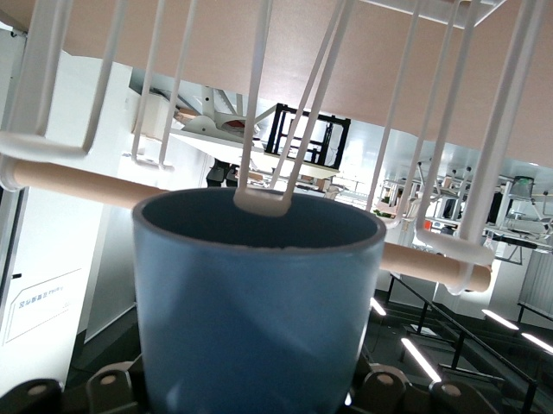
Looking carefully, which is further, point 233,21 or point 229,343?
point 233,21

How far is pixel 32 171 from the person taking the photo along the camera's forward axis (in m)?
0.155

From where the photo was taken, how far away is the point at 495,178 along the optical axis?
0.462 feet

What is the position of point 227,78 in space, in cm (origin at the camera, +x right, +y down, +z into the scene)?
(-7.6, -19.4, 49.0)

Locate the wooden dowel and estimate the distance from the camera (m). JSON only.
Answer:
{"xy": [78, 184], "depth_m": 0.156}

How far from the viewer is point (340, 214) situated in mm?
119

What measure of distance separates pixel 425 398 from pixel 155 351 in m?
0.079

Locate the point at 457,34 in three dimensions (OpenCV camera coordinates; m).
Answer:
(0.129, -0.128, 0.240)

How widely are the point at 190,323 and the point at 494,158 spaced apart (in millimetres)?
136

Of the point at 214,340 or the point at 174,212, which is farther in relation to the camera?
the point at 174,212

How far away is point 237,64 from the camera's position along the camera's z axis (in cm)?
42.0

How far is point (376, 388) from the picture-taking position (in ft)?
0.340

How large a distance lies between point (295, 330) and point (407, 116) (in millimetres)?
457

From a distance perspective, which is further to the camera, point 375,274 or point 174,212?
point 174,212

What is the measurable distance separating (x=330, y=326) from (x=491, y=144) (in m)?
0.112

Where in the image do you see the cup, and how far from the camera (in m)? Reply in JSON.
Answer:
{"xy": [259, 318], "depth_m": 0.073}

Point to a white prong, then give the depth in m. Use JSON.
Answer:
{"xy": [259, 199], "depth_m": 0.117}

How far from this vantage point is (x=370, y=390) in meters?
0.102

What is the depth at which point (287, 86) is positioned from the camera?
0.462 m

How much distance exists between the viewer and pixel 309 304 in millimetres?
74
